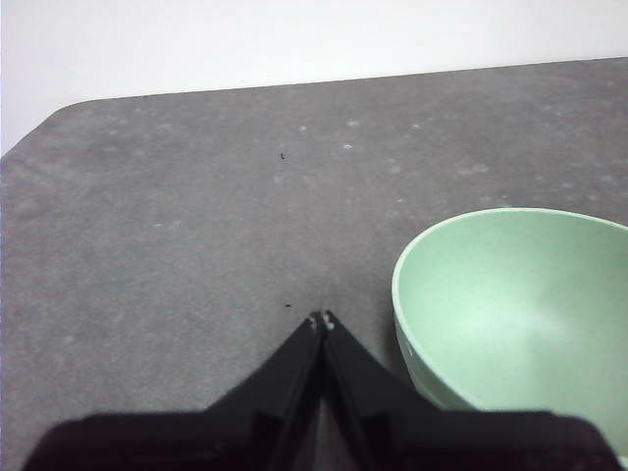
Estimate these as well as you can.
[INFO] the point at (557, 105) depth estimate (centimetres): 60.1
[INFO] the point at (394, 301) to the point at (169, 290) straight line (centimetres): 19.3
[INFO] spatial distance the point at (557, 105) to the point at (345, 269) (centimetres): 44.5
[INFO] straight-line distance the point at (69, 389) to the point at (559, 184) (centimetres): 43.1
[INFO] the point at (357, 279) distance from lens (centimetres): 32.9
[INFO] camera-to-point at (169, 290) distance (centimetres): 32.9
